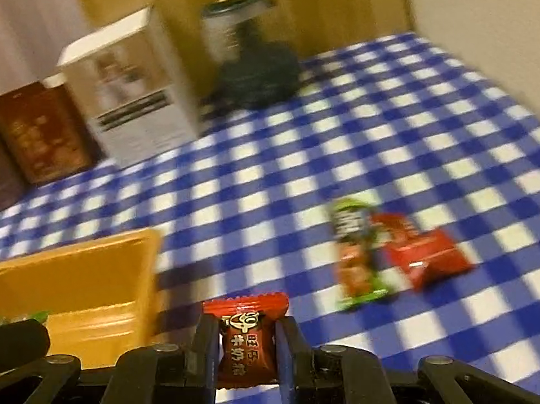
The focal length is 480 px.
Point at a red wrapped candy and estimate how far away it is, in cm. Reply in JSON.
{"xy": [243, 337], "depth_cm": 13.4}
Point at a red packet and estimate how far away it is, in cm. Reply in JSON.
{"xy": [429, 256], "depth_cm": 34.7}
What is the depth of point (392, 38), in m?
0.74
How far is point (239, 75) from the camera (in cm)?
65.4
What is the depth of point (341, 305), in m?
0.38
